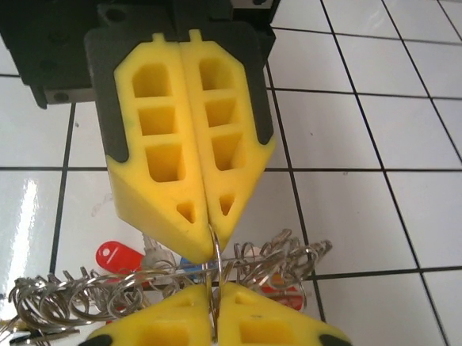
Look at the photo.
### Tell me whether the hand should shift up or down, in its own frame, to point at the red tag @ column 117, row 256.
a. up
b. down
b

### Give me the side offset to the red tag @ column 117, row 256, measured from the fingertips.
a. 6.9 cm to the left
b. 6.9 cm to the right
a

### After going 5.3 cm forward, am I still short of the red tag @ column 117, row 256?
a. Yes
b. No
a

